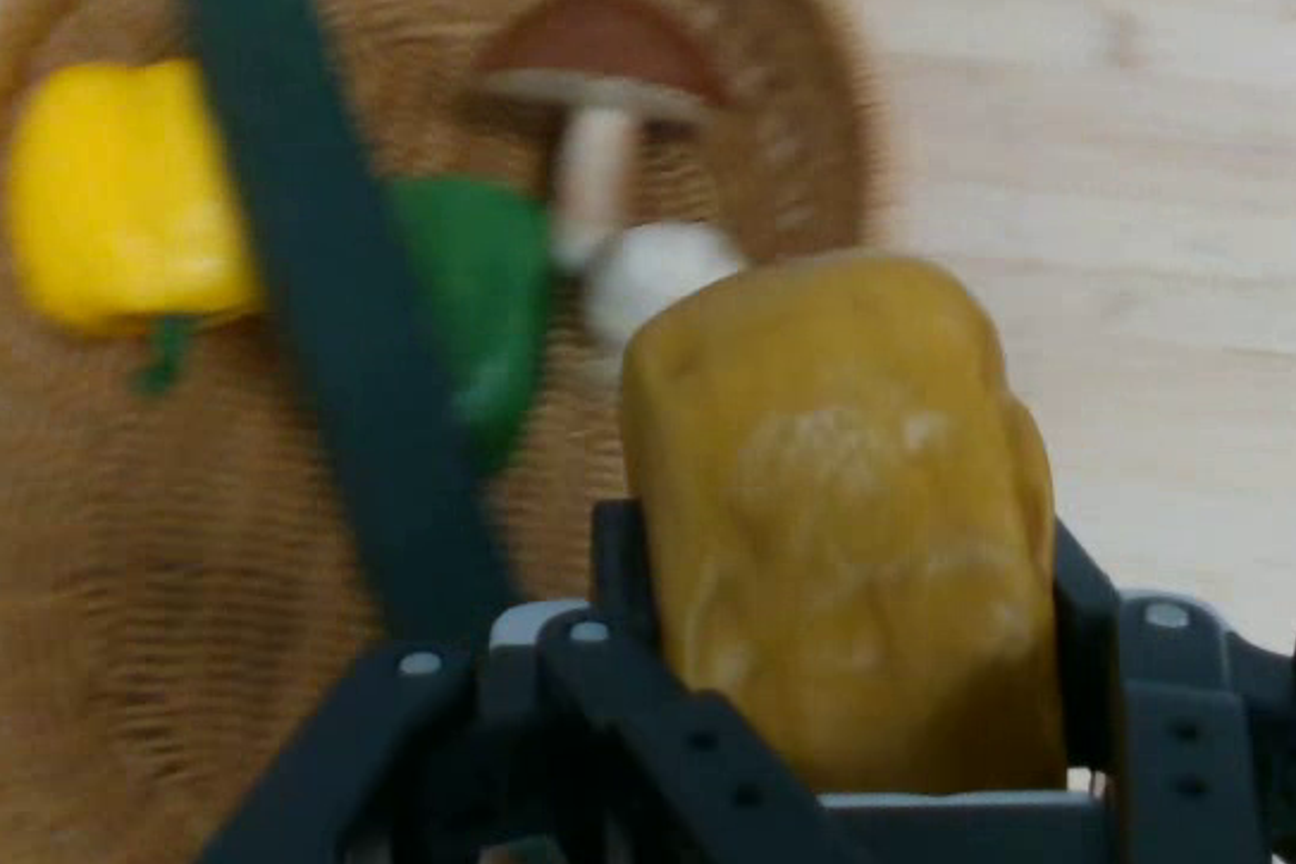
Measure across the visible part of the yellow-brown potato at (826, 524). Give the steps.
Physical size ≈ 4.5 cm
Edges: (648, 533), (1053, 514)
Size in the image = √((1053 − 648)² + (533 − 514)²) = 405 px
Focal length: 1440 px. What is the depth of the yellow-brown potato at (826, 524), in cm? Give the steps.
Distance from the camera = focal length × physical size ÷ size in the image = 1440 × 4.5 ÷ 405 = 16.0 cm
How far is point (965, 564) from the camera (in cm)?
15.3
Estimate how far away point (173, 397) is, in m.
0.43
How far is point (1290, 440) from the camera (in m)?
0.42
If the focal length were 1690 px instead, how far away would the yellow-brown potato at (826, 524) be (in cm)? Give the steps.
Distance from the camera = focal length × physical size ÷ size in the image = 1690 × 4.5 ÷ 405 = 18.8 cm
